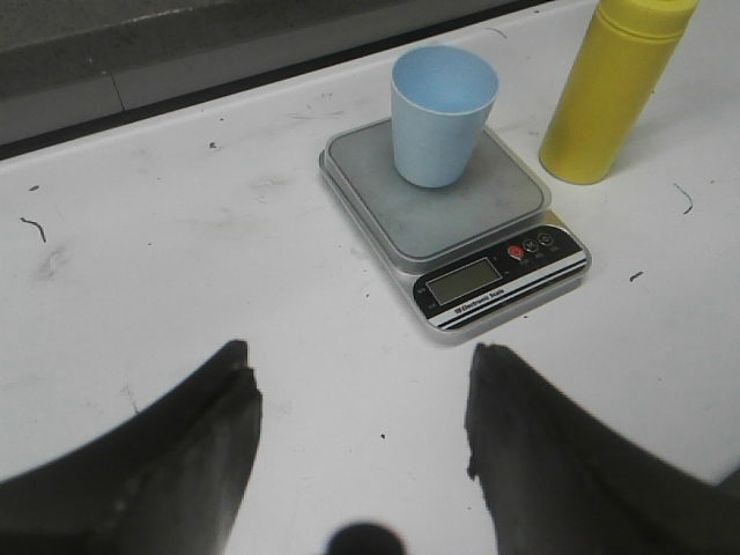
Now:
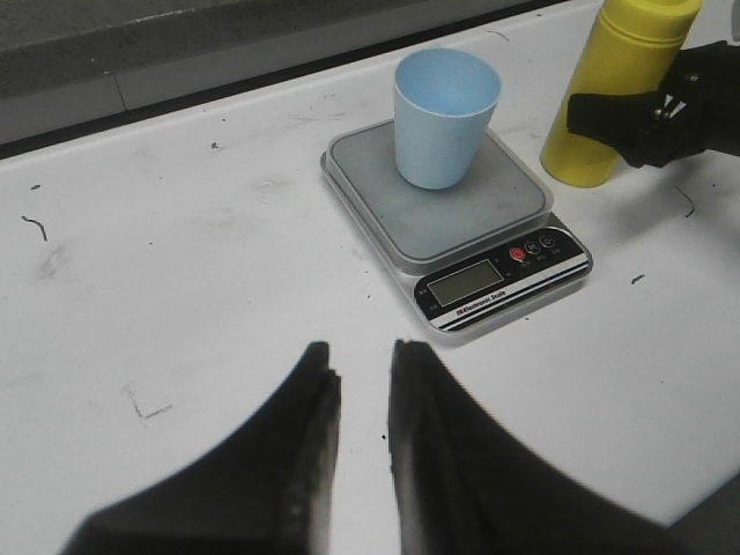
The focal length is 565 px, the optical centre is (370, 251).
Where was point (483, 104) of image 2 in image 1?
[481, 102]
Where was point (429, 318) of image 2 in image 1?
[428, 317]
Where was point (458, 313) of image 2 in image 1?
[456, 312]
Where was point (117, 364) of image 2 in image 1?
[116, 365]
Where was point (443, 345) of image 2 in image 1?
[442, 343]
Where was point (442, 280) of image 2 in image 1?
[440, 279]
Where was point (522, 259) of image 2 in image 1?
[520, 257]
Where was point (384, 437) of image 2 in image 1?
[384, 436]
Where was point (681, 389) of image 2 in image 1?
[680, 386]
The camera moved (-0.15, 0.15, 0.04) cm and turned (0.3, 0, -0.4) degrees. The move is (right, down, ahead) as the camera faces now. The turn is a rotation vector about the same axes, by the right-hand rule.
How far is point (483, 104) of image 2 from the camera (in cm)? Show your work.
In image 1: (481, 102)
Lens distortion: small
Corrected for the turn = (481, 102) rotated by (-0.3, 0, 0.4) degrees = (482, 106)
Shift in y = 106 − 104 = 2 px, too small to triangulate
Depth ≈ 40.5 cm
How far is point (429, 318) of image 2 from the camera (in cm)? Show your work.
In image 1: (428, 317)
Lens distortion: small
Corrected for the turn = (428, 317) rotated by (-0.3, 0, 0.4) degrees = (428, 320)
Shift in y = 320 − 318 = 2 px, too small to triangulate
Depth ≈ 39.0 cm
